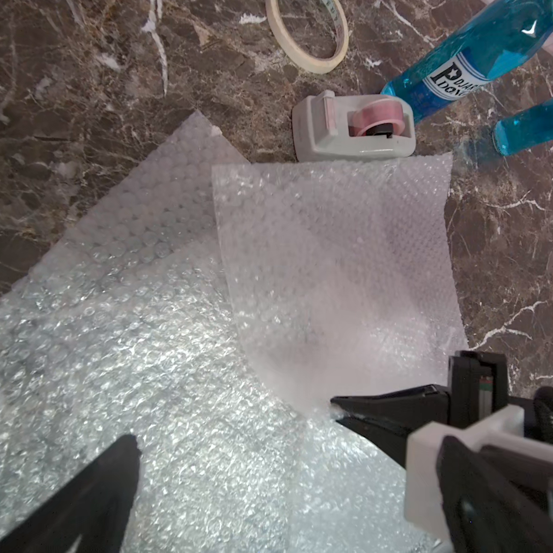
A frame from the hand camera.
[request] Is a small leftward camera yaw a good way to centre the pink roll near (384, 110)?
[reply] no
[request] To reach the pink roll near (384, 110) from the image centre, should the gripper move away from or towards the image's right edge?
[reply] towards
